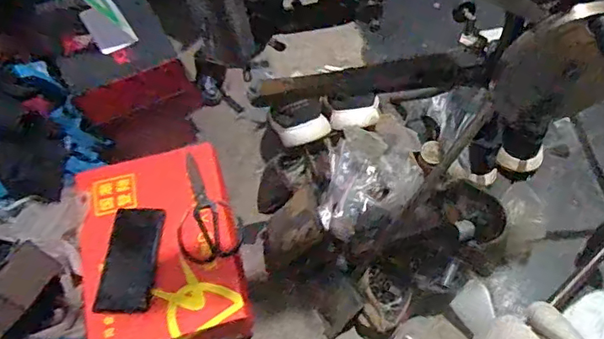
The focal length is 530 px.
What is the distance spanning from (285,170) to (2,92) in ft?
1.303

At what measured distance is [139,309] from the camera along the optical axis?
0.740 metres

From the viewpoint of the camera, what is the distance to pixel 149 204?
0.810 metres

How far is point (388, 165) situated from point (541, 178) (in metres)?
0.326

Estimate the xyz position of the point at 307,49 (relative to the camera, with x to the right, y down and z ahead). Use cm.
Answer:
(1.8, -24.1, 109.0)

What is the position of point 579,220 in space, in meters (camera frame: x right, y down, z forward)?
(0.516, 0.094, 0.907)

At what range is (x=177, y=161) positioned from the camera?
0.831m

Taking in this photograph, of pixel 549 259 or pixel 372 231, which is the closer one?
pixel 372 231

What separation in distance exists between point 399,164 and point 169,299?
1.320ft

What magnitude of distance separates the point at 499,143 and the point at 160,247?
578mm

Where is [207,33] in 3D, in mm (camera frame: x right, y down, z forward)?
(-74, -112, 461)

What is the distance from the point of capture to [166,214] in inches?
31.54

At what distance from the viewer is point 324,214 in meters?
0.801

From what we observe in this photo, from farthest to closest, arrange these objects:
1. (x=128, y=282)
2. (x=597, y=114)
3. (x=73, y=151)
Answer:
(x=597, y=114) → (x=73, y=151) → (x=128, y=282)

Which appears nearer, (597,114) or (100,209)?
(100,209)

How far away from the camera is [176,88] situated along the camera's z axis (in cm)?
93.9

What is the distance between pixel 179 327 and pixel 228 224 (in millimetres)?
159

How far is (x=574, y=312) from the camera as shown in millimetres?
804

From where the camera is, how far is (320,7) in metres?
0.481

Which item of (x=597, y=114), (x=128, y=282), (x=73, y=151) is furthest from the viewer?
(x=597, y=114)

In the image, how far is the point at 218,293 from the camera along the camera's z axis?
0.732 m

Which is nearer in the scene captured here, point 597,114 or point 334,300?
point 334,300

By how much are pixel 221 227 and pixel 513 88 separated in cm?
53.7
